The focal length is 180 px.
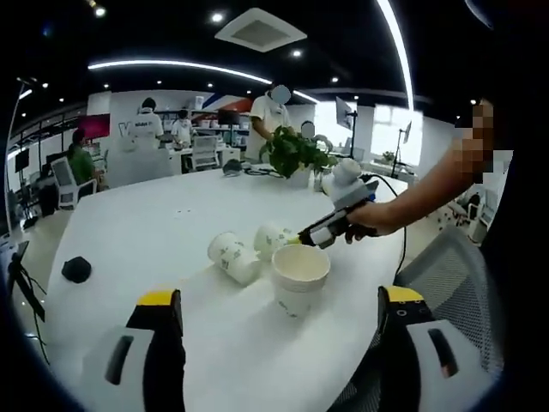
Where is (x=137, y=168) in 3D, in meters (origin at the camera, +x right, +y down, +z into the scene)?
(-0.842, -0.221, 0.830)

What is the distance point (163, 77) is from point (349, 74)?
475.4 centimetres

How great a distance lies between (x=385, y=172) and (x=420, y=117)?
3008 mm

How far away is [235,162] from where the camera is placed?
107.8cm

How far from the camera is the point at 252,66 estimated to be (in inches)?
137.64

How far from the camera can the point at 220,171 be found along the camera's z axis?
1.193 metres

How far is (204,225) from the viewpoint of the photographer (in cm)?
48.9

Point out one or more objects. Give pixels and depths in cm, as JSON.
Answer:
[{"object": "white tabletop", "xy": [154, 236], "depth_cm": 39.6}]

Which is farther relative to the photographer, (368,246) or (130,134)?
(130,134)

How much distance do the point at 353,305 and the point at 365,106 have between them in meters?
6.208

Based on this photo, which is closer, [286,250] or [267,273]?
[286,250]

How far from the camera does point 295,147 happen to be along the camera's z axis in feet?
2.659

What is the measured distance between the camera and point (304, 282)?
18.9 cm

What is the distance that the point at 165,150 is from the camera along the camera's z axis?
964mm

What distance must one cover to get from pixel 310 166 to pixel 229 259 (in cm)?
73.2

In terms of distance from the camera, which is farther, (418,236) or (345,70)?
(345,70)

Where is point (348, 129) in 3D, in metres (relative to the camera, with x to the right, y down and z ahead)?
(0.947, -1.033, 2.176)

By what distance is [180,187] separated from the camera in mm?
803
